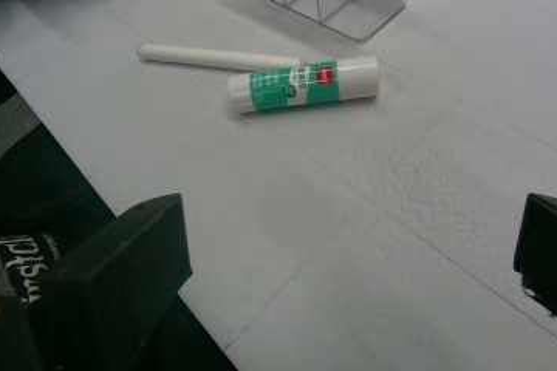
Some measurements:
If objects are stored in an array ordered by image column, with index 0 at the left, which gets index 0: the glue stick at column 341, row 79 or the white stick at column 161, row 53? The white stick.
Compared with panning left, does panning the camera right carry less or more chance of the white stick at column 161, row 53 blocking the middle of the view? Less.
